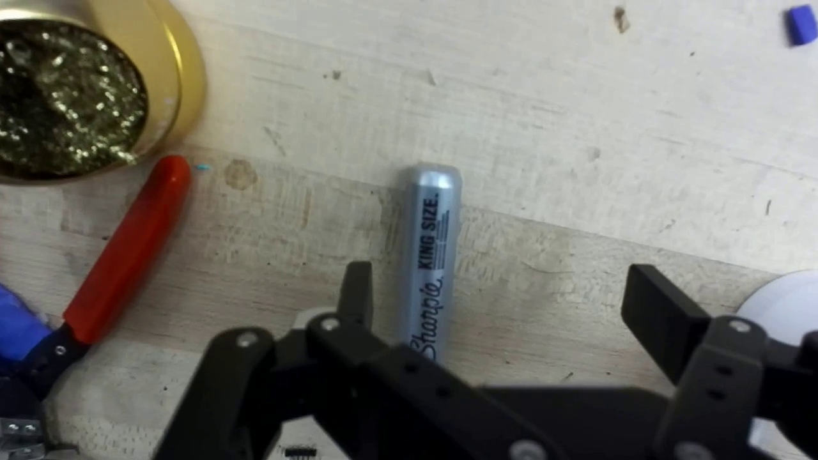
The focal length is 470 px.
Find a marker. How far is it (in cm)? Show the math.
Position in the image: (432, 179)
Edge pixels: (403, 261), (454, 264)
Apparent size = √((454 − 403)² + (264 − 261)²) = 51 px
Physical size ≈ 2.0 cm
Depth = focal length × physical size / apparent size = 470 × 2.0 / 51 = 18.4 cm
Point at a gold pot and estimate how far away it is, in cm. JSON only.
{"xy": [106, 53], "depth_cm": 12.3}
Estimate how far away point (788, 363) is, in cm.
11.1
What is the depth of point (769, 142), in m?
0.185
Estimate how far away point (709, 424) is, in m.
0.075
